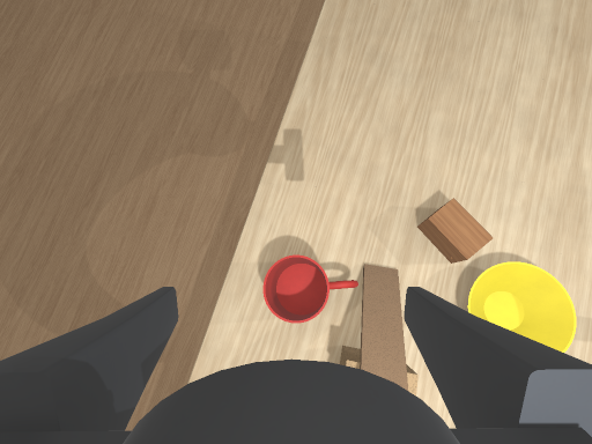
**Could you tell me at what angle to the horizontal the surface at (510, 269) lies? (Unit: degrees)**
48 degrees

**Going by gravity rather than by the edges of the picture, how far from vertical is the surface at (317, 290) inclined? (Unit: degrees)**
90 degrees

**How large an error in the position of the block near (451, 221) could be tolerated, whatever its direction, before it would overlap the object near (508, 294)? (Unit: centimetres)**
2.7 cm

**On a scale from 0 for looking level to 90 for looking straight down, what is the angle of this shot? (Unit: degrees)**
76 degrees

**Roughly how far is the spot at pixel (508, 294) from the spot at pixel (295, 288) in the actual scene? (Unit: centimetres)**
30.7 cm

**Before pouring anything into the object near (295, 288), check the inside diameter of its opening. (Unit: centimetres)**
7.8 cm

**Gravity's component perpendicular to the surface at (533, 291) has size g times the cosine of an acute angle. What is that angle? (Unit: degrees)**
47 degrees

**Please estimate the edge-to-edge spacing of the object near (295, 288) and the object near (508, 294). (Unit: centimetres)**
14.5 cm

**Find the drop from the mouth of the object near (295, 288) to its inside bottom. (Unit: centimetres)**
8.6 cm

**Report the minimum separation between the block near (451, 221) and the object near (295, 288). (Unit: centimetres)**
13.0 cm

